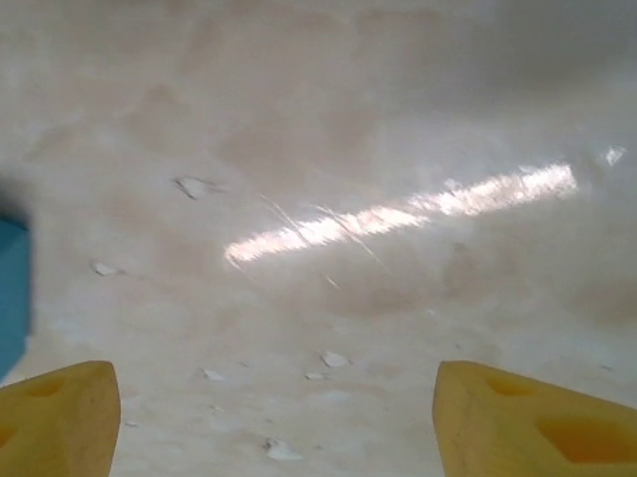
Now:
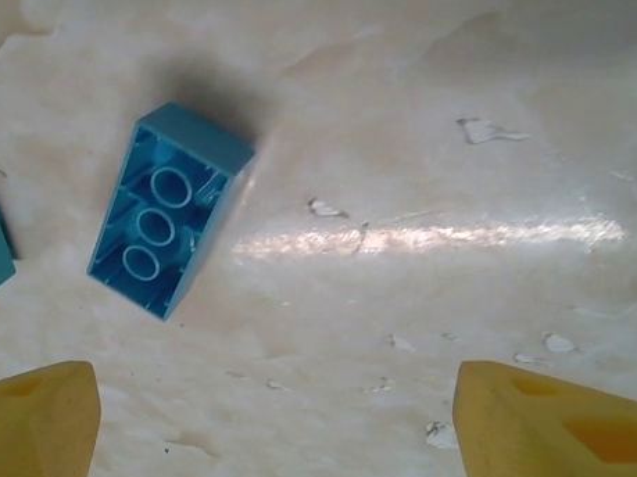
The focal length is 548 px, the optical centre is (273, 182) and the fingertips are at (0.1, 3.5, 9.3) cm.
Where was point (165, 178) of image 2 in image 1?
out of view
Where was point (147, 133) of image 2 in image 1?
out of view
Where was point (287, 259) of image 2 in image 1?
[97, 314]
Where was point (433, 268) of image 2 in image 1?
[209, 307]
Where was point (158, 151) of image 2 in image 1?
out of view
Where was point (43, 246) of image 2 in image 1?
out of view
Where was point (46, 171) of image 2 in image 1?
out of view
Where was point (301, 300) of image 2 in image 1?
[121, 347]
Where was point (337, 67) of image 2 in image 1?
[65, 148]
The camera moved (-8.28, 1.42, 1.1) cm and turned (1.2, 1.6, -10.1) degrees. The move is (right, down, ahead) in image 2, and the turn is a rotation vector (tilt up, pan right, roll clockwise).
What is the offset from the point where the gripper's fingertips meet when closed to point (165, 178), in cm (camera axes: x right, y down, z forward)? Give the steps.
Same point in image 1: out of view, so can't triangulate
Estimated depth ≈ 16.1 cm
Right of the camera = (x − centre x) × depth ÷ focal length = (165 − 273) × 16.1 ÷ 548 = -3.2 cm
Down from the camera = (y − centre y) × depth ÷ focal length = (178 − 182) × 16.1 ÷ 548 = -0.1 cm
From the fingertips = (right, down, depth) − fingertips = (-3.2, -0.1, 16.1) − (0.1, 3.5, 9.3) = (-3.3, -3.6, 6.8) cm
Between the fingers? no
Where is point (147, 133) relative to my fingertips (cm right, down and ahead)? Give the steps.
Same point in image 1: out of view, so can't triangulate
Estimated depth ≈ 15.7 cm
Right of the camera = (x − centre x) × depth ÷ focal length = (147 − 273) × 15.7 ÷ 548 = -3.6 cm
Down from the camera = (y − centre y) × depth ÷ focal length = (133 − 182) × 15.7 ÷ 548 = -1.4 cm
From the fingertips = (right, down, depth) − fingertips = (-3.6, -1.4, 15.7) − (0.1, 3.5, 9.3) = (-3.7, -4.9, 6.4) cm
Between the fingers? no
